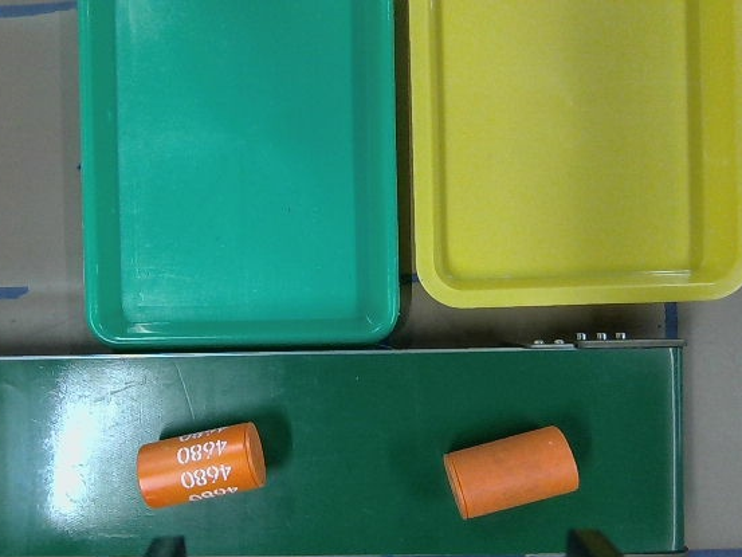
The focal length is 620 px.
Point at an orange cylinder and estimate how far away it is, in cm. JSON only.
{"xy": [525, 469], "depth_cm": 43.2}
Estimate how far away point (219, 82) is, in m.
0.516
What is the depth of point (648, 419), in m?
0.451
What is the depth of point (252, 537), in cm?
46.1
